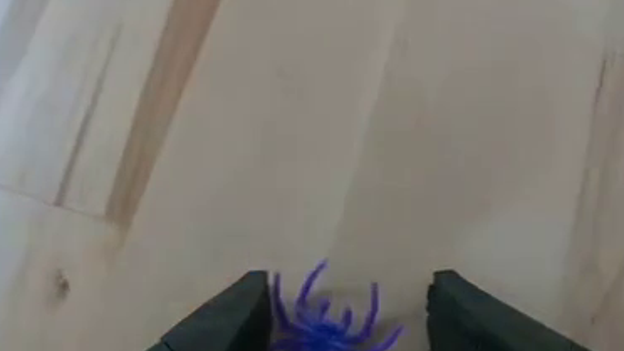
**In this picture, how far from the camera is pixel (542,225)? Measure in inches. A rough figure will do.**
4

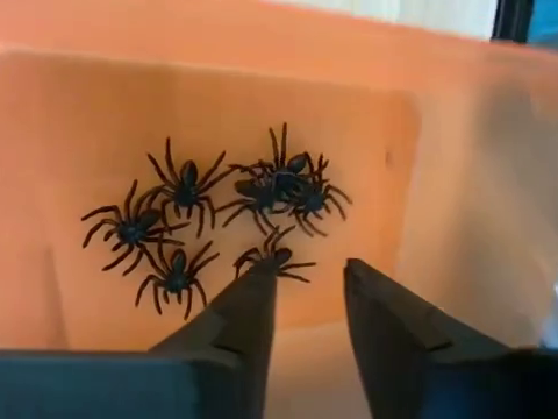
**In this picture, how far from the camera is pixel (180,169)? Measure in inches. A rough figure will do.**
5

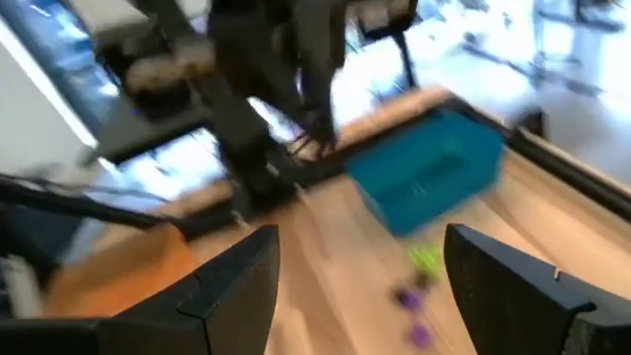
**In this picture, how far from the camera is pixel (156,99)? Measure in inches. A rough figure will do.**
9

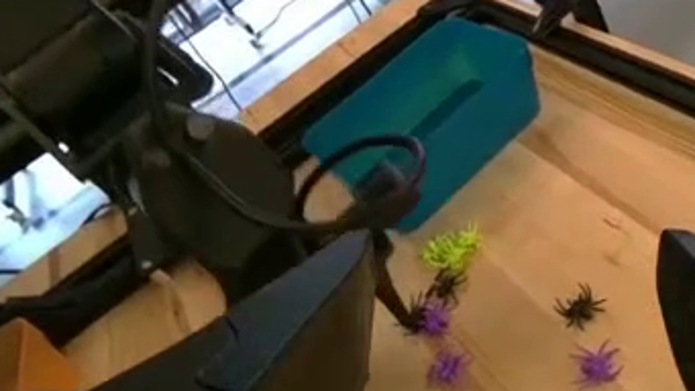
**In this picture, how far from the camera is pixel (102,21)? Measure in inches. A rough figure will do.**
15

